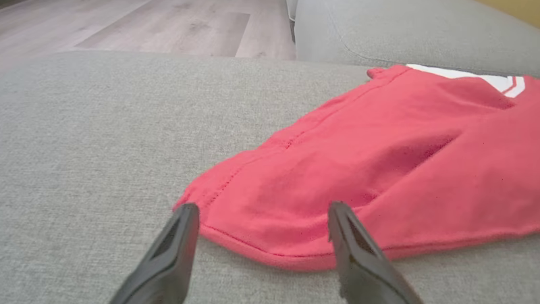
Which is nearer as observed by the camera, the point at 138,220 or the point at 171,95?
the point at 138,220

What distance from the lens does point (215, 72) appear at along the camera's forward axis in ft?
1.116

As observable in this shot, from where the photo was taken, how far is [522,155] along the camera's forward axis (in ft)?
0.619

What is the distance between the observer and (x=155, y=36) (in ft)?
5.536

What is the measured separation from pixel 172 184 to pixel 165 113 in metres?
0.089

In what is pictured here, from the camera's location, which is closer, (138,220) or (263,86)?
(138,220)

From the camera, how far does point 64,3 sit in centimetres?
217.6

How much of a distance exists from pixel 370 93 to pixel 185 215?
230 mm

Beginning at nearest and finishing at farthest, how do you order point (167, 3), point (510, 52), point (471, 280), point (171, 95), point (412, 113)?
point (471, 280) < point (412, 113) < point (171, 95) < point (510, 52) < point (167, 3)

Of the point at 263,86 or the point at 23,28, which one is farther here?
the point at 23,28

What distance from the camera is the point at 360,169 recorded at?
0.184 meters

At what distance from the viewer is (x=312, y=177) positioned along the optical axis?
17.9 cm

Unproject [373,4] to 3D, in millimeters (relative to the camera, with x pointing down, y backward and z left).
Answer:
(-345, -816, -243)

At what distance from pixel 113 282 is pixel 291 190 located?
95mm

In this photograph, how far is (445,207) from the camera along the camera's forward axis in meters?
0.166

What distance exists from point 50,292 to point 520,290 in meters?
0.212

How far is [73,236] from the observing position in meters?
0.156

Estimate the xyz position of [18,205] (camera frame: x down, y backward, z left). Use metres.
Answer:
(0.029, -0.171, 0.136)

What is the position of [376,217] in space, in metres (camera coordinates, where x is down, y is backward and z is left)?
(0.032, -0.159, -0.052)

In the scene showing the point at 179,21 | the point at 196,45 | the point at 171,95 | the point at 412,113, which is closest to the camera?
the point at 412,113

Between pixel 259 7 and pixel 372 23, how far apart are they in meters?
1.910

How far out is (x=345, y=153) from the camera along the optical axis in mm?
195

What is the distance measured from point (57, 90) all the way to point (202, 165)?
0.186m
